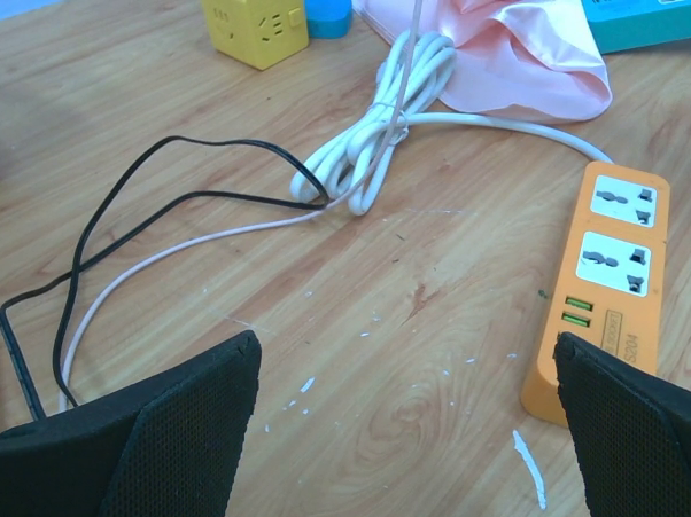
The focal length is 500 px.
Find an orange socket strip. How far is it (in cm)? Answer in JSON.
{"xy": [607, 297], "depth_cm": 23.0}
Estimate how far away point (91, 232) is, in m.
0.293
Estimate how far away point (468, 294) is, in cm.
26.9
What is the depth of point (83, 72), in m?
0.403
